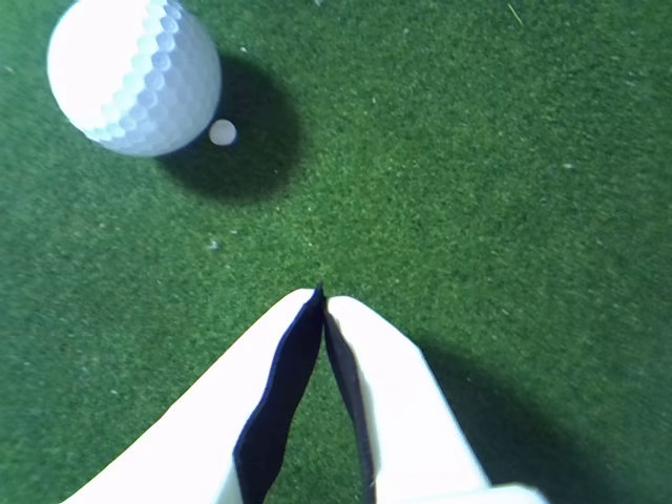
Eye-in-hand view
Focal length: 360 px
The camera is separated from the point at (343, 156) by 13 cm.
Measured from the camera, the point at (313, 160) is 13 cm away.
The actual distance between the point at (313, 160) and the point at (343, 156) is close to 1 cm.
